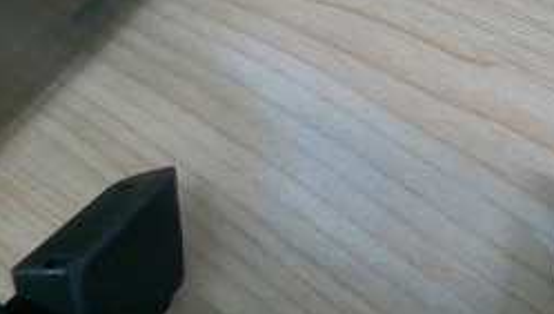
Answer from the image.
Input: Which is closest to the camera between the surface at (457, 312) and the surface at (279, 83)?
Output: The surface at (457, 312).
Input: Which is closest to the camera between the surface at (519, 306) and the pale woodgrain tabletop at (432, 76)?
Output: The surface at (519, 306).
Input: Which is closest to the camera between the surface at (450, 297) and the surface at (105, 121)?
Output: The surface at (450, 297).
Input: I need the actual distance from the pale woodgrain tabletop at (432, 76) to the surface at (279, 83), not the on-screen one. [centimetres]
Output: Around 3.9 cm.
